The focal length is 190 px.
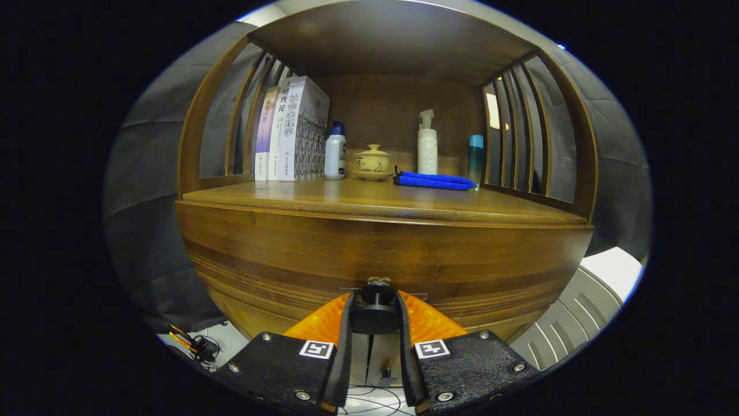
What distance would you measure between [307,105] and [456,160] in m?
0.391

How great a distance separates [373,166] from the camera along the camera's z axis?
35.2 cm

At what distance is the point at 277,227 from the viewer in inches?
5.53

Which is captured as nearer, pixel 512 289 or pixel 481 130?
pixel 512 289

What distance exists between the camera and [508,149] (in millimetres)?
314

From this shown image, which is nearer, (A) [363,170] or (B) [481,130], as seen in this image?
(A) [363,170]

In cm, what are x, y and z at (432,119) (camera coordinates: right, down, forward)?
(15.3, -29.0, 42.0)

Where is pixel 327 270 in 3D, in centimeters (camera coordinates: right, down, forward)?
(-3.9, 5.2, 14.7)

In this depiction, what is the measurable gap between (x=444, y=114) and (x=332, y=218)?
47.2cm

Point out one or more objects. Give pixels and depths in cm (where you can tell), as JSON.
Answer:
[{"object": "blue cap", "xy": [337, 129], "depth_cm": 33.7}, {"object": "folded blue cloth", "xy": [433, 180], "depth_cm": 31.3}, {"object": "wooden countertop", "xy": [370, 200]}, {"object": "white pump bottle", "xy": [426, 145], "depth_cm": 36.7}, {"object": "small lidded tea bowl", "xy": [372, 161], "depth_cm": 34.8}, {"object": "teal bottle", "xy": [476, 159], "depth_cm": 35.8}]

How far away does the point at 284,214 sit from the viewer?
0.453ft

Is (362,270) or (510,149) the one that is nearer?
(362,270)

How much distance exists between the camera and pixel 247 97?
0.722 feet

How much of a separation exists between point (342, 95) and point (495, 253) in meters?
0.532

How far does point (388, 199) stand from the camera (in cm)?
16.9

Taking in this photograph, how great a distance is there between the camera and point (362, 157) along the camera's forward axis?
0.352 metres

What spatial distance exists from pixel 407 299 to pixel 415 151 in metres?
0.423

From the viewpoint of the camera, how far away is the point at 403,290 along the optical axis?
0.483 ft
